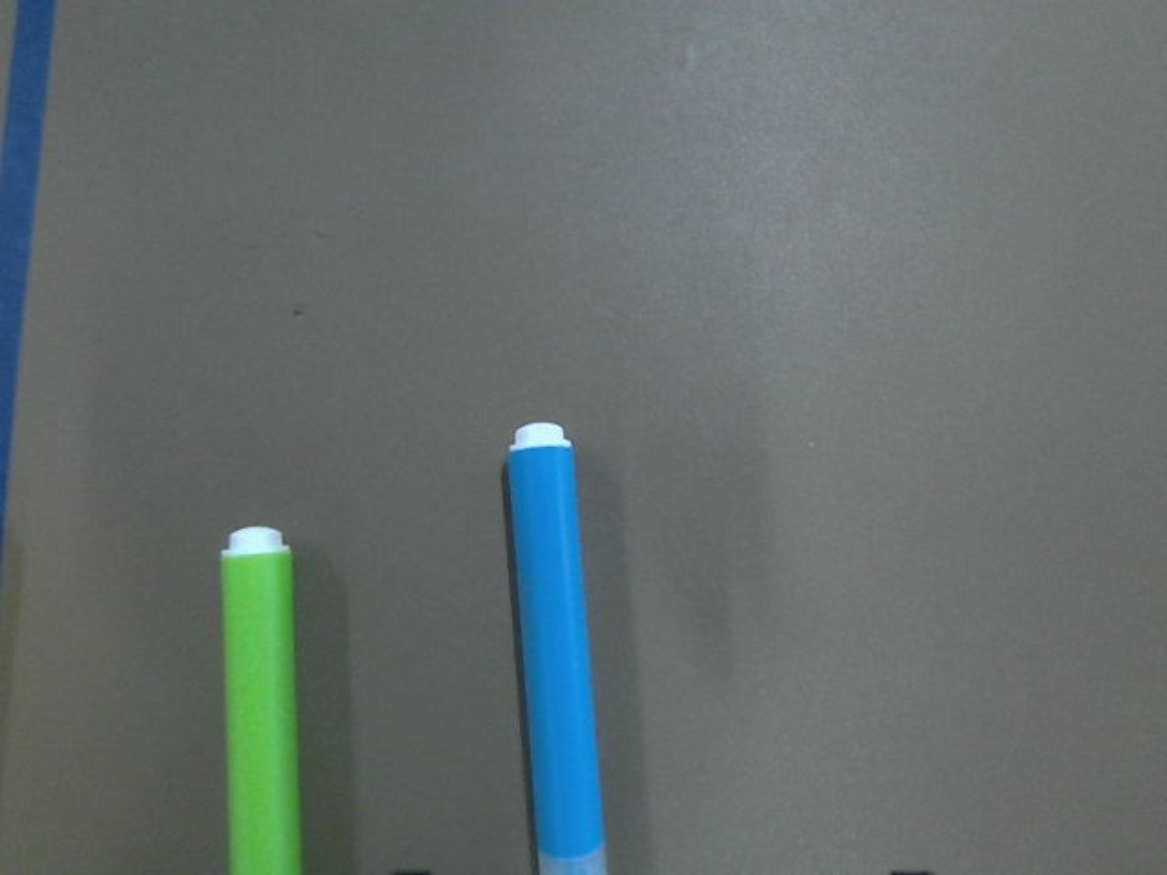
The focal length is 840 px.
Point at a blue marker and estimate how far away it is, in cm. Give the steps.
Pixel: (553, 615)
Endpoints: (524, 652), (588, 647)
Size in the image = √((588 − 524)² + (652 − 647)²) = 64 px
Physical size ≈ 1.5 cm
Distance = focal length × physical size / size in the image = 840 × 1.5 / 64 = 19.7 cm
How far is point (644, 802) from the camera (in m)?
0.202
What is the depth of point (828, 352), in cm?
21.8
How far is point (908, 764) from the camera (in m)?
0.205
